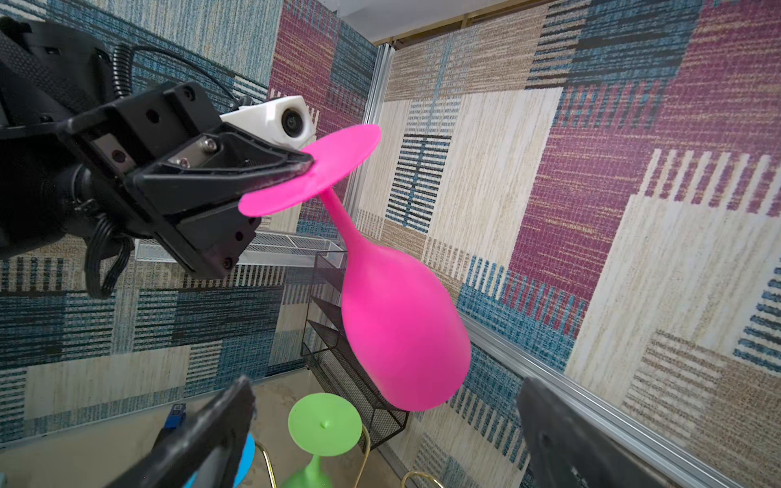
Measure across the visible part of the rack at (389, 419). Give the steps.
Real size ≈ 45.9 cm
Edges: (311, 278), (380, 444)
Apparent size = √((380 − 311)² + (444 − 278)²) = 180 px
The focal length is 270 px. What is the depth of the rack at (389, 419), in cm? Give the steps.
Depth = focal length × real size / apparent size = 270 × 45.9 / 180 = 68.8 cm
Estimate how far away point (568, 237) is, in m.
0.446
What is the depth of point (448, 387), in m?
0.180
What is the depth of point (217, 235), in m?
0.158
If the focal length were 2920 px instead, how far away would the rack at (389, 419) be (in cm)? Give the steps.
Depth = focal length × real size / apparent size = 2920 × 45.9 / 180 = 744.6 cm
